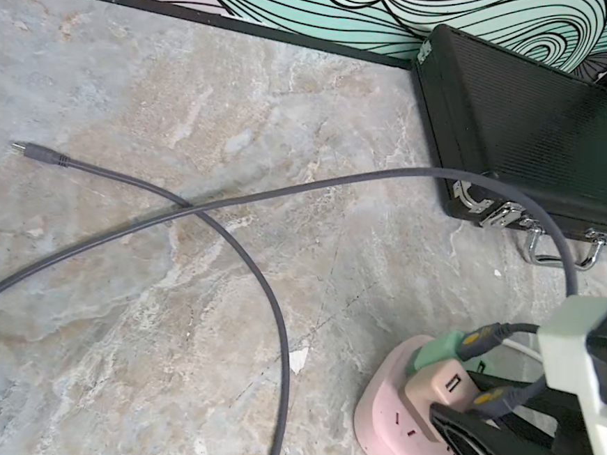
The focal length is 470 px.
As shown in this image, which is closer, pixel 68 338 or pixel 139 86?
pixel 68 338

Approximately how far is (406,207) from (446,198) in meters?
0.05

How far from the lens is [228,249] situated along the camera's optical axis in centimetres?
36.2

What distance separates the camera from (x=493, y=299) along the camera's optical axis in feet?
1.48

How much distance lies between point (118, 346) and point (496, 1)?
0.55 m

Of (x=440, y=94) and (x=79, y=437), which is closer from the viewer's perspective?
(x=79, y=437)

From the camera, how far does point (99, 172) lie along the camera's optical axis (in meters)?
0.35

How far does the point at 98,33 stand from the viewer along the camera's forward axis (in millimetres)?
408

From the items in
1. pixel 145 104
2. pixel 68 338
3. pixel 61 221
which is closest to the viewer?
pixel 68 338

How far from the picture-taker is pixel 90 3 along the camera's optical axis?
42.0cm

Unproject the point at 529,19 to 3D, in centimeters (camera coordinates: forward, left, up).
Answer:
(61.1, -29.4, 25.0)

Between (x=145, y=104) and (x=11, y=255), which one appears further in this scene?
(x=145, y=104)

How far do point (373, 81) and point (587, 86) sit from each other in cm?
30.0

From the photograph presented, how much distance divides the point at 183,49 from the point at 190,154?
10.9 centimetres

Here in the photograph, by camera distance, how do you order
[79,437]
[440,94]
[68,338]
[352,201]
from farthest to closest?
[440,94] → [352,201] → [68,338] → [79,437]

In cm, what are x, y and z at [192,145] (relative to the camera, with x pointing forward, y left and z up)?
(39.3, 9.0, 6.1)

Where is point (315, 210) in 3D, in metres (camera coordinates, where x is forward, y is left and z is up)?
(0.414, -0.011, 0.013)

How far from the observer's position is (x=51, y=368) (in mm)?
279

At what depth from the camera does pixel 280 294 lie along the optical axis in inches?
14.20

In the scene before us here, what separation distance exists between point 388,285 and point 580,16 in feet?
1.58

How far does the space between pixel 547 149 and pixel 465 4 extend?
197 millimetres

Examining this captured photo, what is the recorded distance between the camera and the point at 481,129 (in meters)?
0.46

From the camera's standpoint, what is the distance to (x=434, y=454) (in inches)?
12.19
